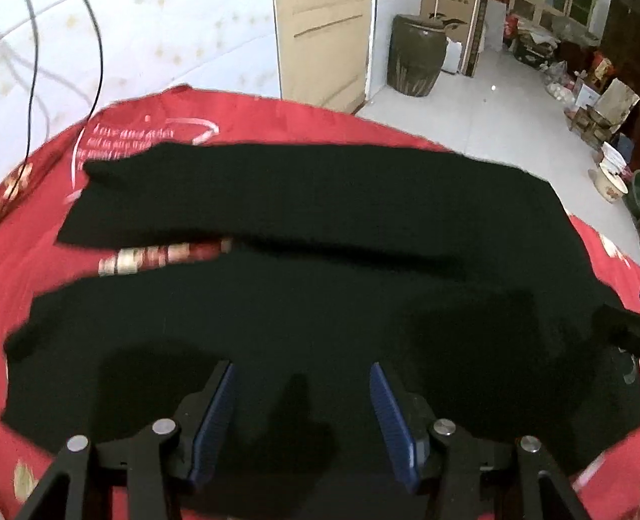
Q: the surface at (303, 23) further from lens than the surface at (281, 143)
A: yes
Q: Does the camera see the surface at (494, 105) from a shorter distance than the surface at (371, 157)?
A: no
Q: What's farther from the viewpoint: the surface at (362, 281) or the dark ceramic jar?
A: dark ceramic jar
